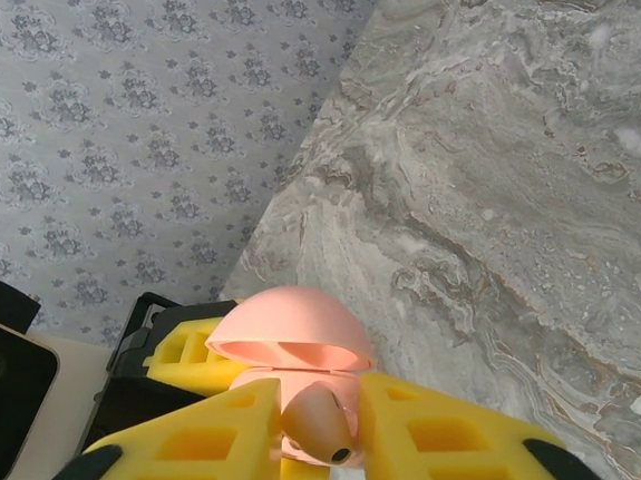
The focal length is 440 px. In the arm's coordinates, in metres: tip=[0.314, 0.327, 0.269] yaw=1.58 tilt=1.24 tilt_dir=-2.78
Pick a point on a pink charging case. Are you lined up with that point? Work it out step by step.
Pink charging case: pixel (299, 336)
Where the gripper would land if lowered straight down: (325, 396)
Gap right in the picture ≈ -0.003 m
Gap up in the picture ≈ 0.013 m
Picture right, in the arm's axes = (cos(yaw), sin(yaw)) = (cos(1.58), sin(1.58)) = (-0.009, 1.000)
Picture up, in the arm's axes = (-sin(yaw), cos(yaw)) = (-1.000, -0.009)
Move = gap right * picture right + gap up * picture up = -0.003 * (-0.009, 1.000) + 0.013 * (-1.000, -0.009) = (-0.013, -0.003) m
Goal = tip + move = (0.314, 0.327) + (-0.013, -0.003) = (0.301, 0.324) m
Distance to move = sqrt((-0.013)^2 + (-0.003)^2) = 0.013 m
Lined up (within 0.02 m)? 0.013 < 0.02, so yes
